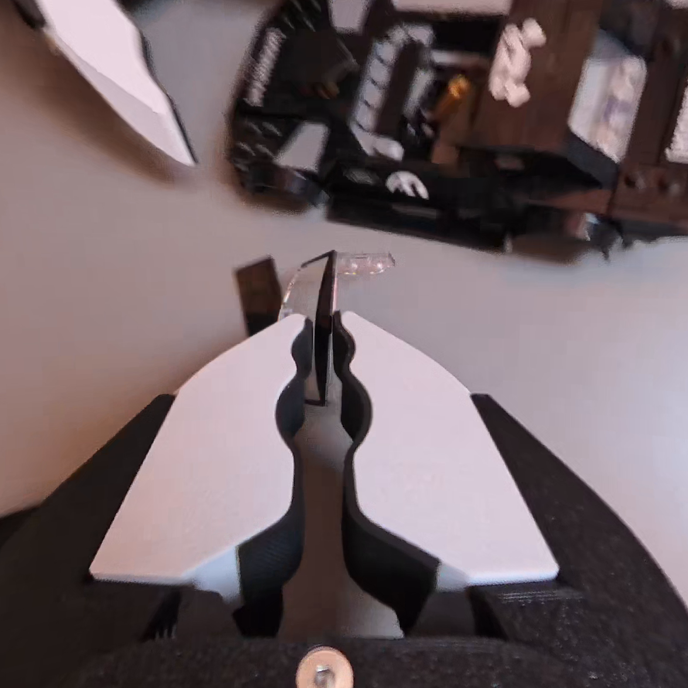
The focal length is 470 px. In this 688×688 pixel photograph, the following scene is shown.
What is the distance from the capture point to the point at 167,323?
19.4cm

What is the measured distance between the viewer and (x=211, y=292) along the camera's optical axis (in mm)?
191

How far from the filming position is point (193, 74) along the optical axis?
0.212m

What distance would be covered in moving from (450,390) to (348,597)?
0.098 meters

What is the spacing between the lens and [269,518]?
70 mm

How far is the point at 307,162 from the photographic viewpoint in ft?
0.518

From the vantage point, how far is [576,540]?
6.9 centimetres

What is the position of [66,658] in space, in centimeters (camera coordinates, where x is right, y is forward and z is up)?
(-3.2, 5.3, -3.7)

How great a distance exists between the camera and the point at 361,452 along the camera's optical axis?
0.082 m

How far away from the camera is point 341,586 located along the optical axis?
0.520 feet

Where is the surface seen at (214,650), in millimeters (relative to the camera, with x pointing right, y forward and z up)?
(-14, 51, -34)

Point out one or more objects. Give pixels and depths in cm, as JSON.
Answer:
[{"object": "car", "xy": [524, 127], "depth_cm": 12.9}]

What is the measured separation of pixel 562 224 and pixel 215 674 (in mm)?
134
